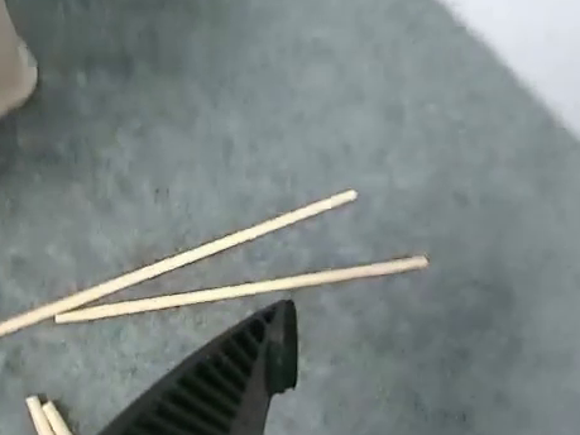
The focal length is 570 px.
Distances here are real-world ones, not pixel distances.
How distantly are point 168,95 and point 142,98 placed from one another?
13 millimetres

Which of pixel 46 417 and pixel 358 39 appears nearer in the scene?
pixel 46 417

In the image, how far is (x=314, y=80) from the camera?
12.84 inches

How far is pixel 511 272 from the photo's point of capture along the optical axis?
0.345 metres

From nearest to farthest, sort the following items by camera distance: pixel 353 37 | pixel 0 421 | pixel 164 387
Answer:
1. pixel 164 387
2. pixel 0 421
3. pixel 353 37

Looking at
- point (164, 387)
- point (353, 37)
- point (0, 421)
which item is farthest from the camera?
point (353, 37)

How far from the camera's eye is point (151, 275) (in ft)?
0.916

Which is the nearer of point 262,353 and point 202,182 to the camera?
point 262,353

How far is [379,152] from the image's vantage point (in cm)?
33.1

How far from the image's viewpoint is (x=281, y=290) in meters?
0.298

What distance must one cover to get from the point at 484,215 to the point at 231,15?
0.618ft

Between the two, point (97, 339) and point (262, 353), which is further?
point (97, 339)

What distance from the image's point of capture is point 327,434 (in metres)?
0.294

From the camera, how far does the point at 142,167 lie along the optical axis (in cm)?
28.7

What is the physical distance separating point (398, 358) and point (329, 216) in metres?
0.087

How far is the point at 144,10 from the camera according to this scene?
11.99 inches

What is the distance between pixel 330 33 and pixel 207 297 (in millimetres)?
167

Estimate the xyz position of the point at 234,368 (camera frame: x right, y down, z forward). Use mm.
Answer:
(-10, 28, 108)

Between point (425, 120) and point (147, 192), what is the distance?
0.555ft

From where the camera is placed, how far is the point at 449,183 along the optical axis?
0.343 metres

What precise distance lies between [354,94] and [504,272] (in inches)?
5.55

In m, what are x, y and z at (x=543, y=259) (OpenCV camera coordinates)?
(0.160, 0.027, 0.354)

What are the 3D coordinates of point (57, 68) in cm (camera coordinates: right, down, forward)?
(-11.1, -7.1, 28.5)
